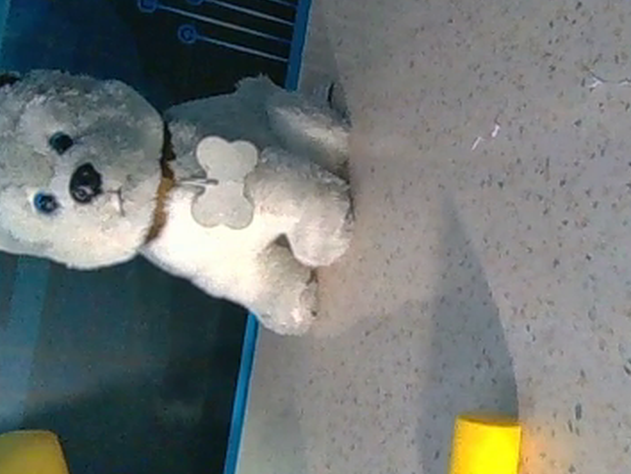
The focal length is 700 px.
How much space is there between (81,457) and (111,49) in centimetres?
35.3

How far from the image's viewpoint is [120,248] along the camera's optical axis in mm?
423

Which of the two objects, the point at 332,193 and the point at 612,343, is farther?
the point at 332,193

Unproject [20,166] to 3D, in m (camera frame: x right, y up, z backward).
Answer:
(-0.155, 0.038, -0.389)

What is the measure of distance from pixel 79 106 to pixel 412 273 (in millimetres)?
207

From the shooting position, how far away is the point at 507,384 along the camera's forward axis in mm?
275

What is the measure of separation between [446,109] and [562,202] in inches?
4.42

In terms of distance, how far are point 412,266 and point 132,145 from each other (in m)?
0.169

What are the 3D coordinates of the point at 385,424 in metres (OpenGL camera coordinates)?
(0.037, -0.098, -0.365)

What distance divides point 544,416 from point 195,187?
0.243m

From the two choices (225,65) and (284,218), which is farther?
(225,65)

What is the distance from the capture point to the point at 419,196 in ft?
1.207

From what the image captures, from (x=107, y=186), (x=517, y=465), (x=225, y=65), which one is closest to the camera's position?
(x=517, y=465)

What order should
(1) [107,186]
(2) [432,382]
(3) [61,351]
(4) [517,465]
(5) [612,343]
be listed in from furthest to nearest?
(3) [61,351] → (1) [107,186] → (2) [432,382] → (4) [517,465] → (5) [612,343]

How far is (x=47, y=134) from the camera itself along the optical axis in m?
0.392

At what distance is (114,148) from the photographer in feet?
1.283

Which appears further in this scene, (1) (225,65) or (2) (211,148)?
(1) (225,65)

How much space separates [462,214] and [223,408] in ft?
1.366

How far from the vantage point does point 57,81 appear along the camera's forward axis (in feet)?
1.348

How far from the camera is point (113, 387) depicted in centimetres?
63.6

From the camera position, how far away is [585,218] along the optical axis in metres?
0.245

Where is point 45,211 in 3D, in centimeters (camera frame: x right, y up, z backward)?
(-14.5, 1.4, -39.7)

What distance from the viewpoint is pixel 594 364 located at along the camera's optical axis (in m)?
0.231
